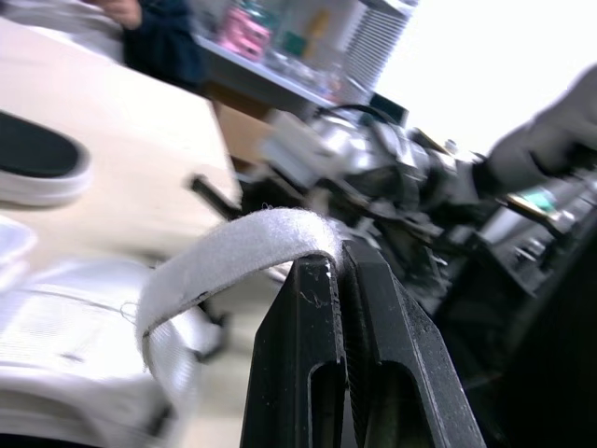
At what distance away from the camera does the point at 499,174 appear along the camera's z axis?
13.68 inches

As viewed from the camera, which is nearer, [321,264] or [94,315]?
[321,264]

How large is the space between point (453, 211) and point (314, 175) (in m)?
0.224

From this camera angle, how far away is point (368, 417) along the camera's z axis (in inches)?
2.44

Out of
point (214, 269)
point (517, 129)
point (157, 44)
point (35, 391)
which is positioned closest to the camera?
point (214, 269)

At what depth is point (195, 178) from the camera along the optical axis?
27.2cm

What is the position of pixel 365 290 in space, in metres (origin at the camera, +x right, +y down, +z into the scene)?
(0.012, 0.013, 0.070)

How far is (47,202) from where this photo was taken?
27.0 cm

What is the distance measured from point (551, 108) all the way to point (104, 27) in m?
0.992

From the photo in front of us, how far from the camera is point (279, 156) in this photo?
0.758 feet

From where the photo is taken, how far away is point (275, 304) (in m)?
0.071

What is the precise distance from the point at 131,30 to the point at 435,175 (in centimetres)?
87.5

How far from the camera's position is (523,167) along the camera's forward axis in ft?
1.079

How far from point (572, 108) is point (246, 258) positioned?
13.10 inches

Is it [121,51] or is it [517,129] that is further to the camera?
[121,51]

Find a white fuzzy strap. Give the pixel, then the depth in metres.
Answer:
(232,258), 0.081 metres

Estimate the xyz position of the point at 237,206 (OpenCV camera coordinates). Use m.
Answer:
(-0.046, -0.012, 0.266)

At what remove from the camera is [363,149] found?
250mm
